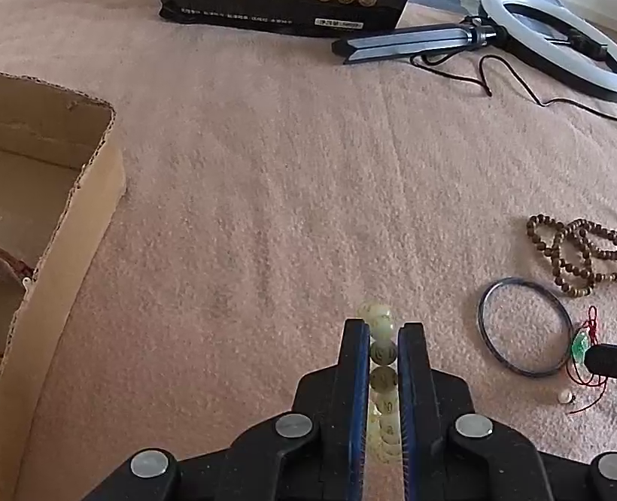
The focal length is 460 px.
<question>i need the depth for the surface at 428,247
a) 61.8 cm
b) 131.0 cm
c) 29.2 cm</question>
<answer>c</answer>
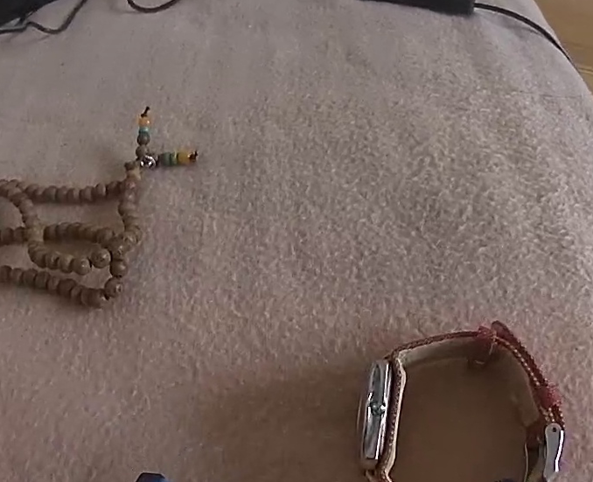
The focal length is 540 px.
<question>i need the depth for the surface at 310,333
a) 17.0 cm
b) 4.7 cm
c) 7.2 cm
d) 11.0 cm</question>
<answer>a</answer>
